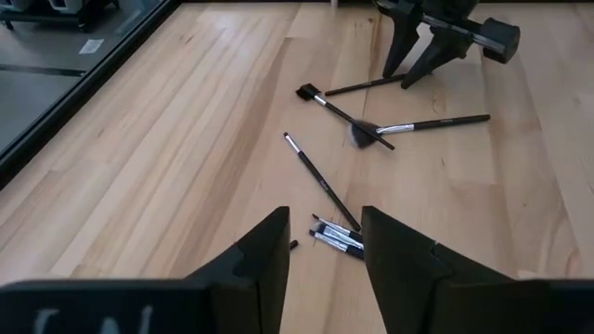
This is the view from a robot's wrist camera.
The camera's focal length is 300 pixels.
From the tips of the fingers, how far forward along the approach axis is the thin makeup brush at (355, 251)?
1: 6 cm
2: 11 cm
2
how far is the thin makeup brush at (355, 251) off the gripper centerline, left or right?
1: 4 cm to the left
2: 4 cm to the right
2
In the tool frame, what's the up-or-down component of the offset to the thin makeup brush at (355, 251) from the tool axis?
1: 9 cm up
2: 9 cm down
2
